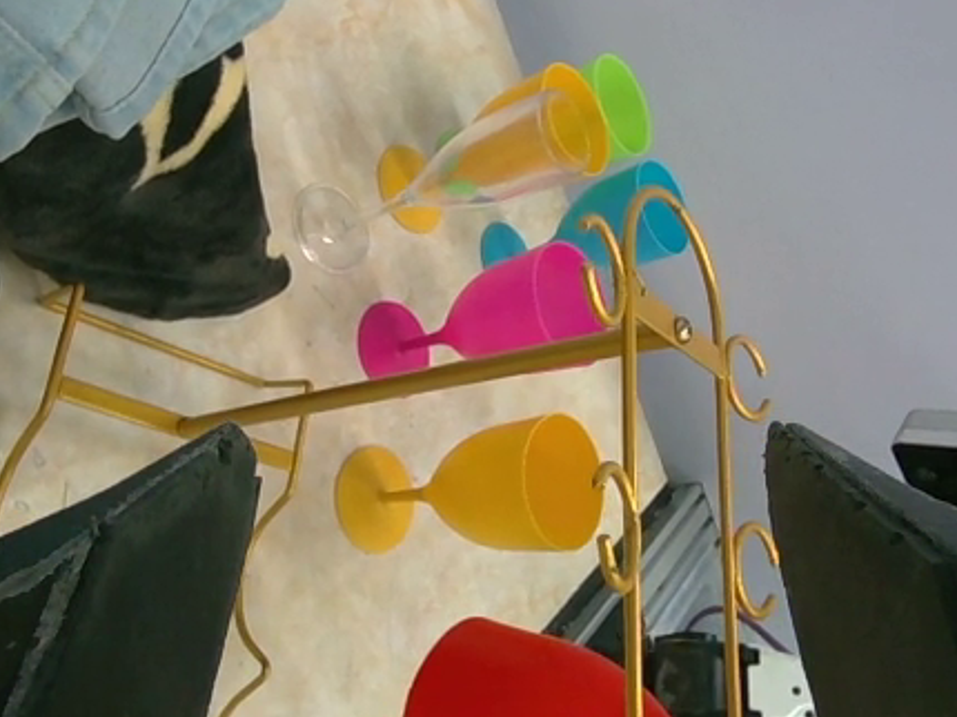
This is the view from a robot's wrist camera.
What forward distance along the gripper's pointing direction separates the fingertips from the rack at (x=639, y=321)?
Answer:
4.0 inches or so.
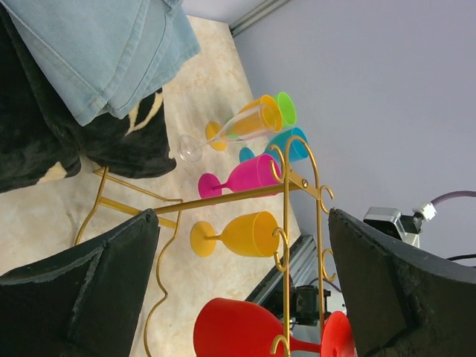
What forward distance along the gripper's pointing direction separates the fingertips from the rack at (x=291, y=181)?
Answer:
4.0 inches or so.
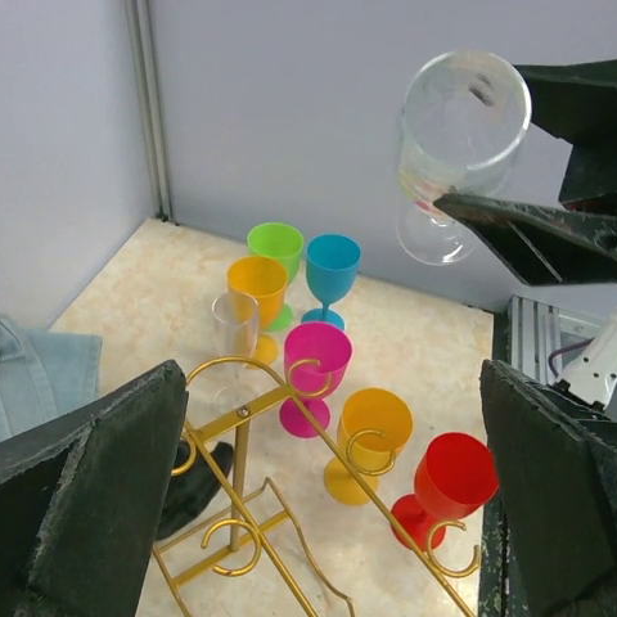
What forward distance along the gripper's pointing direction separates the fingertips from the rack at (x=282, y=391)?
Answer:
4.6 inches or so.
